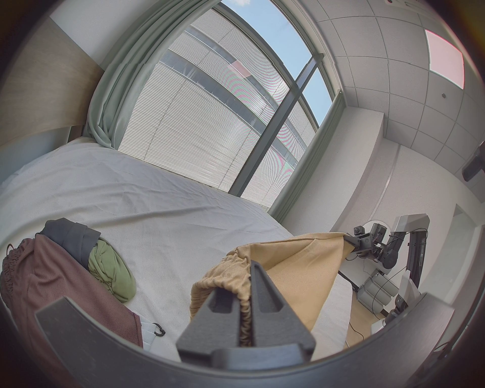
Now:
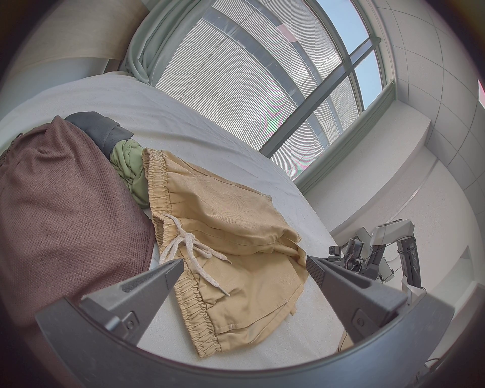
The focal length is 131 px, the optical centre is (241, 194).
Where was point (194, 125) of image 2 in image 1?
[159, 188]
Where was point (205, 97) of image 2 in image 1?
[168, 150]
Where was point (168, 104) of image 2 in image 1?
[132, 170]
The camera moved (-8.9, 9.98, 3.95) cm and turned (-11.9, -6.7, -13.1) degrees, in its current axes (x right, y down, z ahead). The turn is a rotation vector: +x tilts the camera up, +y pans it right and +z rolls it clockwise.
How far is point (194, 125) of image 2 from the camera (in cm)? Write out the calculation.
In image 1: (159, 188)
Lens distortion: too large to triangulate
Depth by eye: about 59.7 cm
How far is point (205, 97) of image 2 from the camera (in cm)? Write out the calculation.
In image 1: (168, 150)
Lens distortion: too large to triangulate
Depth by eye: about 92.8 cm
